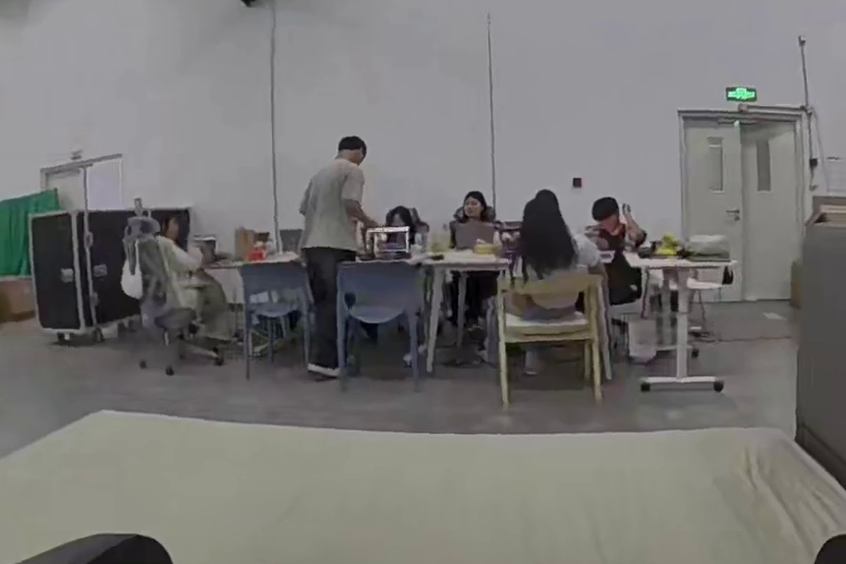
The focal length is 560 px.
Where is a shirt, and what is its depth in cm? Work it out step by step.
Position in the image: (325, 202)
Edges: (327, 248), (334, 161)
Size in pixels = sqrt((334 - 327)**2 + (248 - 161)**2) = 87 px
True size ~ 61.4 cm
Depth = focal length * true size / size in pixels = 560 * 61.4 / 87 = 395.2 cm
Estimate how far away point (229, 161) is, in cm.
623.1
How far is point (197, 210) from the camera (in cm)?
633.3
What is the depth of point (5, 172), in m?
6.527
